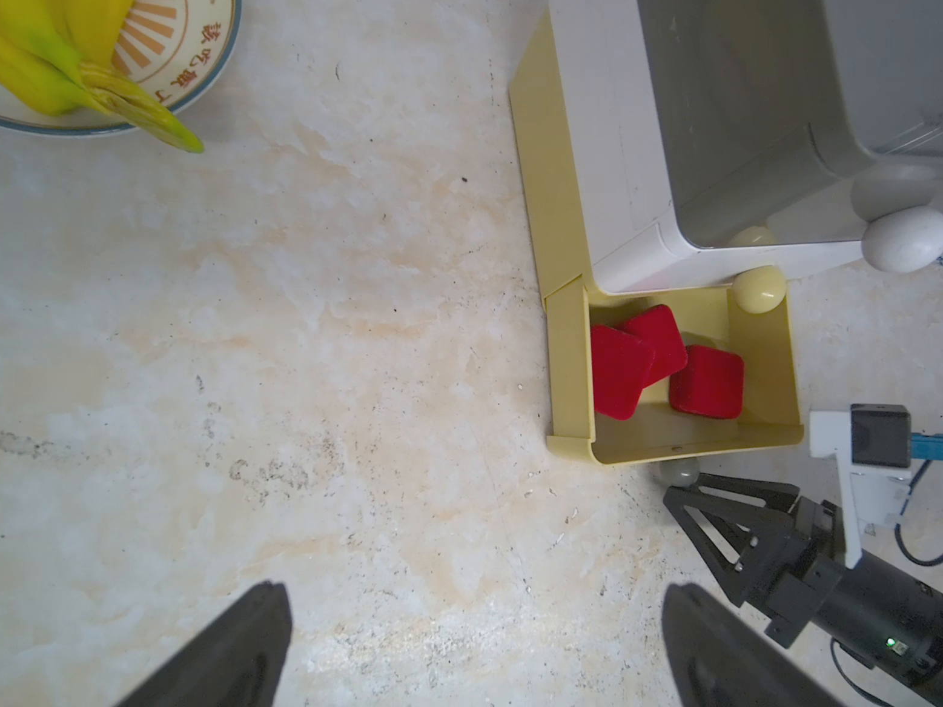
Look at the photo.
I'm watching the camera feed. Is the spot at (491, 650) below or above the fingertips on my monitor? The spot at (491, 650) appears below the fingertips in the picture.
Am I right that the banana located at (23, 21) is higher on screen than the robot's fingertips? Yes.
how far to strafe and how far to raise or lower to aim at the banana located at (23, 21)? 21.5 centimeters to the left and 13.9 centimeters up should do it.
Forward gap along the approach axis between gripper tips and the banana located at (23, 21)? Roughly 18.7 centimeters ahead of the tips.
